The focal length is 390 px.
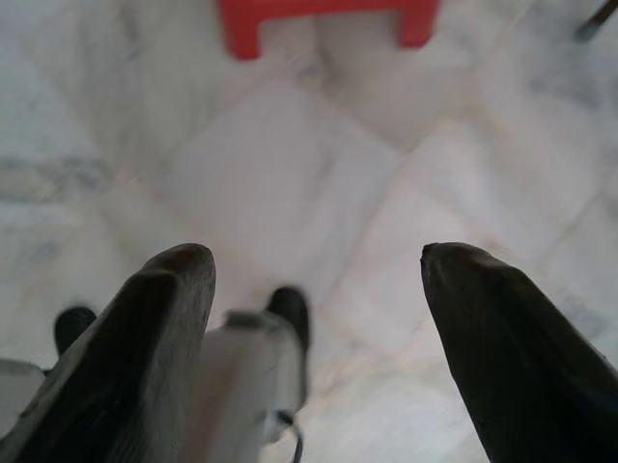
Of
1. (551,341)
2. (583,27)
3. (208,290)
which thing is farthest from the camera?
(583,27)

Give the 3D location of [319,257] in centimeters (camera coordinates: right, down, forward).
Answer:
(1.6, 4.9, 64.4)

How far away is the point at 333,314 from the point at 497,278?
58.5 centimetres

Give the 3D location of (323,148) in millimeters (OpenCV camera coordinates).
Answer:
(24, -130, 646)

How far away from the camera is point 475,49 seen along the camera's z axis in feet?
2.09

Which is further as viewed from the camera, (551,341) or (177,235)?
(177,235)

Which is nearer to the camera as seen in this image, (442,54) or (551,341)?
(551,341)

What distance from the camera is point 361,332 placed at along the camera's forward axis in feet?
2.10

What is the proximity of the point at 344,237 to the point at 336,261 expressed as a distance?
4.1 centimetres

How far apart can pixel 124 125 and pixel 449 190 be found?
55.2 cm

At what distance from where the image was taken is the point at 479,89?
2.087 feet

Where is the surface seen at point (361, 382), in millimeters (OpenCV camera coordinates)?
(85, 253, 641)

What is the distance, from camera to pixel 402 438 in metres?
0.64

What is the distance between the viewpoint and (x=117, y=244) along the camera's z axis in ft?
2.15

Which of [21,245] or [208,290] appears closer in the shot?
[208,290]

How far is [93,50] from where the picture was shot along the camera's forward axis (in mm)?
676

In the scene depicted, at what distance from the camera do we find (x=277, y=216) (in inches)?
25.56

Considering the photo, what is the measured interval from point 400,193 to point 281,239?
20.8 centimetres

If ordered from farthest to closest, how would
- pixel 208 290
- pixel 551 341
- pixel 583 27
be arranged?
pixel 583 27 > pixel 208 290 > pixel 551 341

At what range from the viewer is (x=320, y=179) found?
64.6 cm

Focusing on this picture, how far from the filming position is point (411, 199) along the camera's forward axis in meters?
0.64

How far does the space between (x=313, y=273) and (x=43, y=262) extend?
453 millimetres

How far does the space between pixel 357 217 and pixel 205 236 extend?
0.833ft
